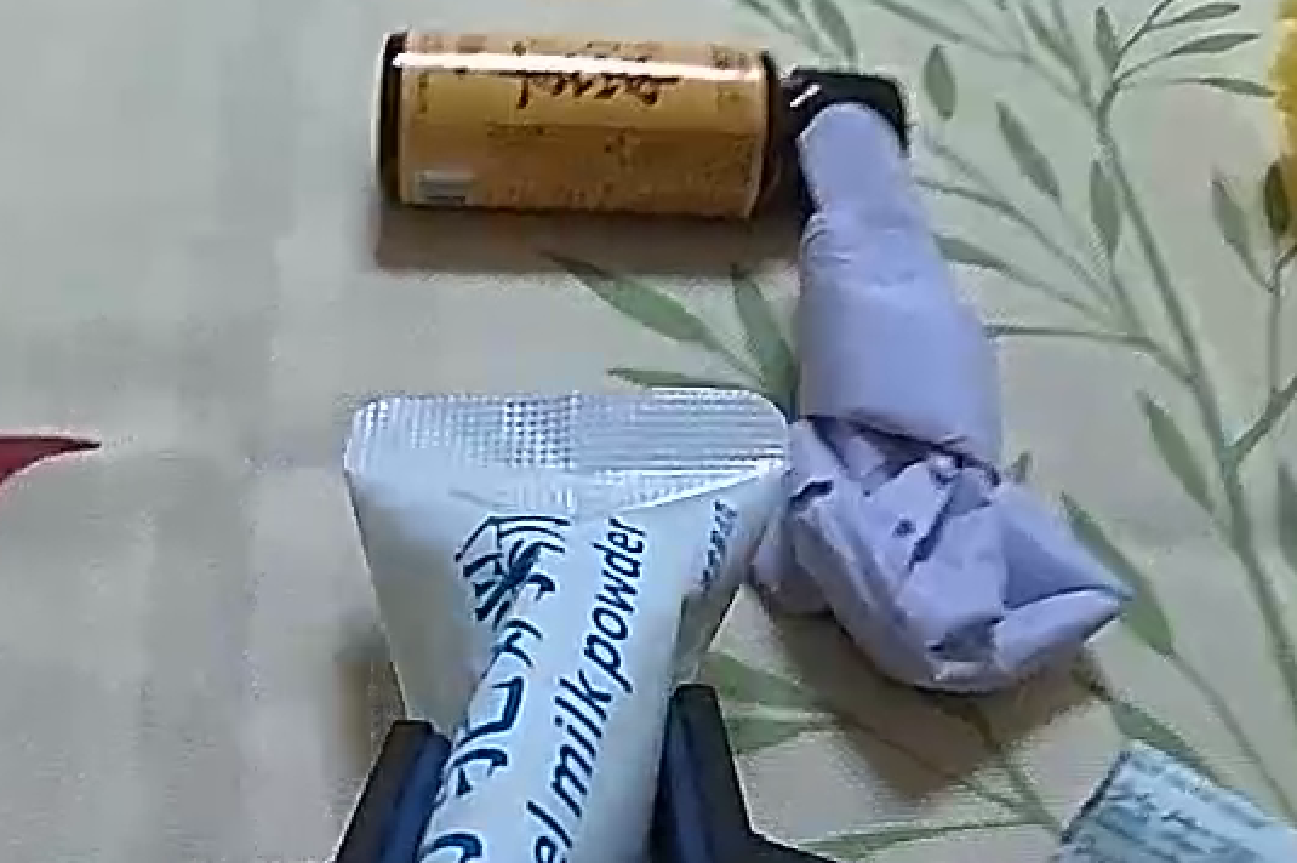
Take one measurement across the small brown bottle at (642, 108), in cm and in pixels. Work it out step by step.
Physical size ≈ 2.2 cm
Edges: (638, 214), (645, 45)
Size in the image = √((645 - 638)² + (214 - 45)²) = 169 px
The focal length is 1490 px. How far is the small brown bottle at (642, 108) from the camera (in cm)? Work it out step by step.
Depth = focal length × physical size / size in the image = 1490 × 2.2 / 169 = 19.4 cm
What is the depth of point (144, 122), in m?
0.22
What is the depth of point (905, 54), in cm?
23.7
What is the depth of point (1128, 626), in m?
0.16
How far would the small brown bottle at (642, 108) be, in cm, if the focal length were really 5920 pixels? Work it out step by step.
Depth = focal length × physical size / size in the image = 5920 × 2.2 / 169 = 77.1 cm
